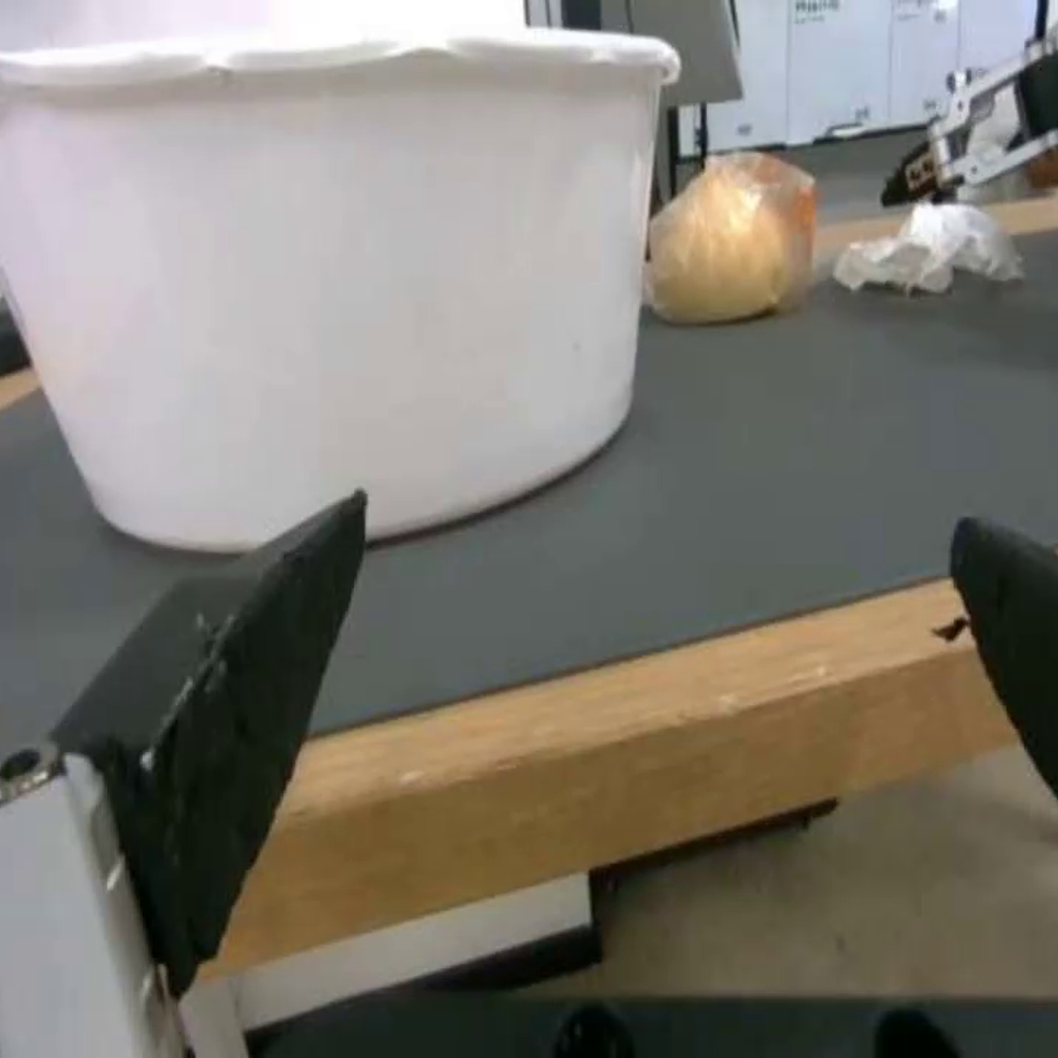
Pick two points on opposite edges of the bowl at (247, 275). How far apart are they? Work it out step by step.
True size ≈ 17.5 cm
Edges: (0, 275), (641, 275)
Size in the image = 641 - 0 = 641 px
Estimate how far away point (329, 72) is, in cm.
14.7
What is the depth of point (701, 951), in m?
1.04
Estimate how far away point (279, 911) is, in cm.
13.4
